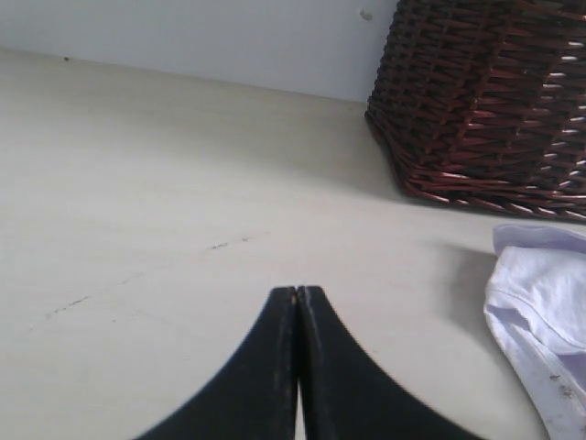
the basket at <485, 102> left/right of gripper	right
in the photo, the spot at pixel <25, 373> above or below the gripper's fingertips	below
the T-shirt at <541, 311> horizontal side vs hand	right
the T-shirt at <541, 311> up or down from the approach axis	down
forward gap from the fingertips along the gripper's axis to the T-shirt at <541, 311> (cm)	21
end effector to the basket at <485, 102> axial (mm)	324
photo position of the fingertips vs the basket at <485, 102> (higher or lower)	lower
